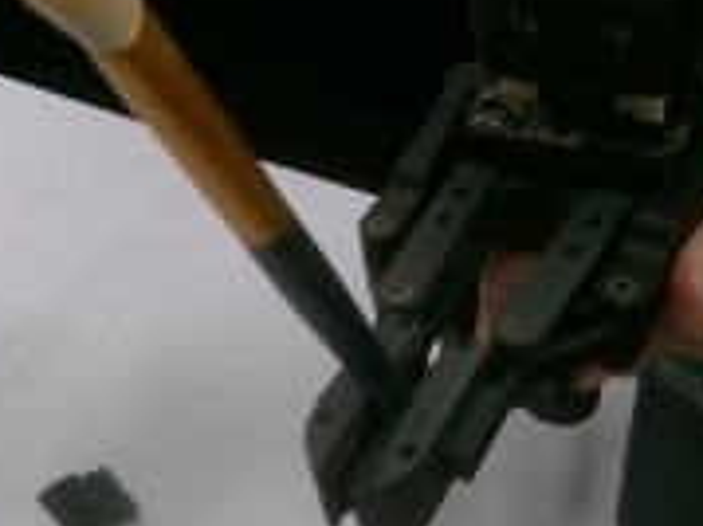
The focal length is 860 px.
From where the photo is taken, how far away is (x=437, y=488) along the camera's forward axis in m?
0.160

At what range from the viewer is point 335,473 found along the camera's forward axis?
0.507 ft

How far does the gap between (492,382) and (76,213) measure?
307 mm

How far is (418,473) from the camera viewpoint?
0.150 m

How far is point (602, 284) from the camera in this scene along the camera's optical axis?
0.179m

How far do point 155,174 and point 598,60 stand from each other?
330 mm

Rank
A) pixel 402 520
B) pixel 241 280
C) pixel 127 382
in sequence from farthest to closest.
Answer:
pixel 241 280
pixel 127 382
pixel 402 520

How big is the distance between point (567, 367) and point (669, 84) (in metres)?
0.068

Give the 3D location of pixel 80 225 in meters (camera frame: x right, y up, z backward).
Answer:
(-0.136, 0.019, -0.417)

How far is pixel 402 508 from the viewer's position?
0.152 m

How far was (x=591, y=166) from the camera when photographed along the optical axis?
0.205 metres

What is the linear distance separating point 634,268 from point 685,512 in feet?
0.326

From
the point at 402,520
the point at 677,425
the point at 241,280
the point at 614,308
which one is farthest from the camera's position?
the point at 241,280

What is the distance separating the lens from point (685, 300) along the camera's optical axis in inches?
7.25

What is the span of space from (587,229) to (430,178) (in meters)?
0.038

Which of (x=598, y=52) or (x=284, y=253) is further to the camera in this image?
(x=598, y=52)

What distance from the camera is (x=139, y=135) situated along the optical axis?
530 mm

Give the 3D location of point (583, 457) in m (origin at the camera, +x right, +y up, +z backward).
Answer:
(0.091, -0.078, -0.353)

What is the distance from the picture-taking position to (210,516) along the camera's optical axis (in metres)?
0.273

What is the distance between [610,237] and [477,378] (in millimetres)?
46

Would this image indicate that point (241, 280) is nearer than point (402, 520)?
No

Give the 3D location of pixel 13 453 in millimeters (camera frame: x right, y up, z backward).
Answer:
(-115, -65, -273)

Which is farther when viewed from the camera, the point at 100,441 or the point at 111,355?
the point at 111,355
